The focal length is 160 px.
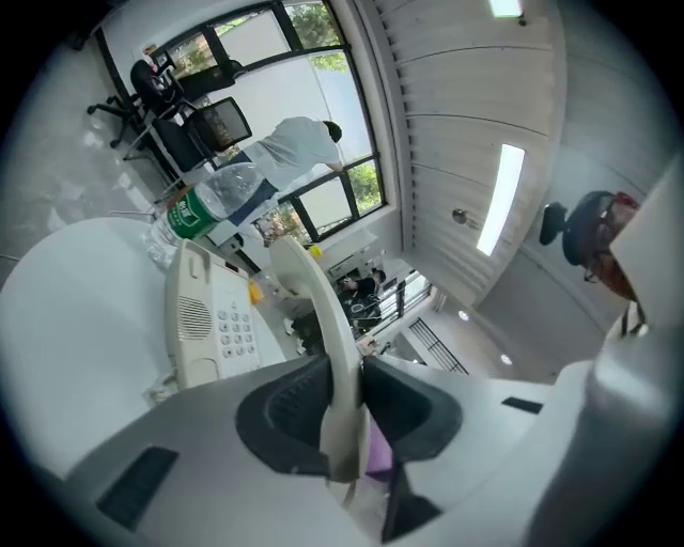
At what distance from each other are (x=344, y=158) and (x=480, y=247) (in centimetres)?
224.4

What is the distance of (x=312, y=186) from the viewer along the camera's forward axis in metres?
2.136

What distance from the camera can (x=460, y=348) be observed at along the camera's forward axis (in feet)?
19.976

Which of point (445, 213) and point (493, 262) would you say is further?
point (445, 213)

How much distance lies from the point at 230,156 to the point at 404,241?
3412 mm

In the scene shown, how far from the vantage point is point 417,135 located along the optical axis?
1.720m

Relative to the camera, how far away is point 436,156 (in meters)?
1.716

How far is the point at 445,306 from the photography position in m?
7.279

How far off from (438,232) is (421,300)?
5.671 m

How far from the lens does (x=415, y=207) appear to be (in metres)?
2.770

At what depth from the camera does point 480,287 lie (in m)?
2.293

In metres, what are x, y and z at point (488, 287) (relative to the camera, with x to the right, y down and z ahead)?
(2.113, 0.187, 1.885)

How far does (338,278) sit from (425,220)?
6.359ft

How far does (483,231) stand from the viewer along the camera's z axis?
4.670 feet

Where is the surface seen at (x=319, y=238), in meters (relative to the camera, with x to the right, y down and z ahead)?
(-0.439, -0.637, 2.752)

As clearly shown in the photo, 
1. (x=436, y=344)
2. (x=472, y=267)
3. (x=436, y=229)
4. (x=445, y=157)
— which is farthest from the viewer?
(x=436, y=344)

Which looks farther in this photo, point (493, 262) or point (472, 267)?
point (472, 267)
